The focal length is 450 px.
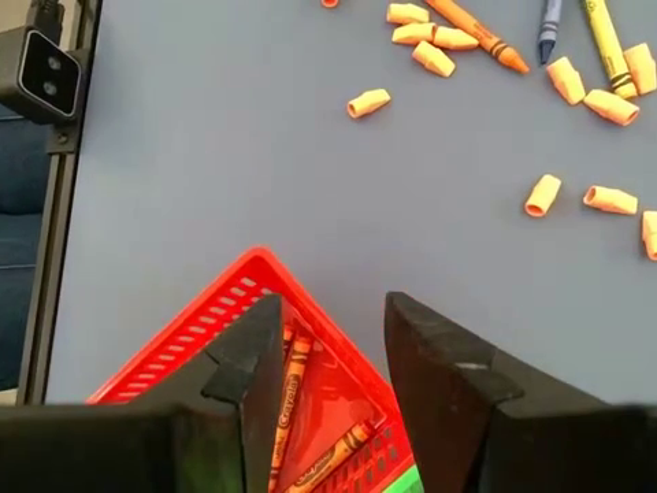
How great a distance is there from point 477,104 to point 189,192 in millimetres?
180

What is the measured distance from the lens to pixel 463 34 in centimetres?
26.1

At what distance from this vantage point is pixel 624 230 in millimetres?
235

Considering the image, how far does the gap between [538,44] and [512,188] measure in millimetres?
86

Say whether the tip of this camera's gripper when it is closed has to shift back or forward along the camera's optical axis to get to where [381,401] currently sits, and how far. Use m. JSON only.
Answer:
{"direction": "forward", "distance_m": 0.112}

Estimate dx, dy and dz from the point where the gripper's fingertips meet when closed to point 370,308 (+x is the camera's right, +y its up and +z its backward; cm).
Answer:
(2.1, -1.6, -13.7)

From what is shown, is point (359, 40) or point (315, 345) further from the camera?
point (359, 40)

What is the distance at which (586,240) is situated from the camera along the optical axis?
23.7 cm

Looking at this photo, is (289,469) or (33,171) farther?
(33,171)

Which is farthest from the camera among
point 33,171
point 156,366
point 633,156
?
point 33,171

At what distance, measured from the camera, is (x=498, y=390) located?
0.065 meters

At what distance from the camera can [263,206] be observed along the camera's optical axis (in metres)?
0.268

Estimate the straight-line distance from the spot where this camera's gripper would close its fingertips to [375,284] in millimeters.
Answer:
141

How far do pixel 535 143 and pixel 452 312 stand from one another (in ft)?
0.339

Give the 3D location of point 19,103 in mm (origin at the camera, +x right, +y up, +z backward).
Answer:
(-193, 90, -260)

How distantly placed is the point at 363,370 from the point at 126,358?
0.159 metres

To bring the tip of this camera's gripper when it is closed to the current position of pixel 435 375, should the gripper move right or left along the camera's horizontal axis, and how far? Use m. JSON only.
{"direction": "right", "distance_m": 0.017}

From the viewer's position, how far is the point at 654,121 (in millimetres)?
243

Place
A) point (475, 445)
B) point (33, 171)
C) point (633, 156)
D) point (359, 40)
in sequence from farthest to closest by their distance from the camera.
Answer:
point (33, 171)
point (359, 40)
point (633, 156)
point (475, 445)

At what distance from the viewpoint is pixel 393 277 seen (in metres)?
0.248

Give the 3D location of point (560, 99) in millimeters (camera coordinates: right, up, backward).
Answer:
(126, 81, -253)

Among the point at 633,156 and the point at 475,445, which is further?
the point at 633,156

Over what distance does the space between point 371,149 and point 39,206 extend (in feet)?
1.382

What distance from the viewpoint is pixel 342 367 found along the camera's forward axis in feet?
0.789

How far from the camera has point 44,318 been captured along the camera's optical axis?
0.276 meters

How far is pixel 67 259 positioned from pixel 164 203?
0.257 feet

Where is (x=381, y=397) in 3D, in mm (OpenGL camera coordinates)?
(24, -70, -207)
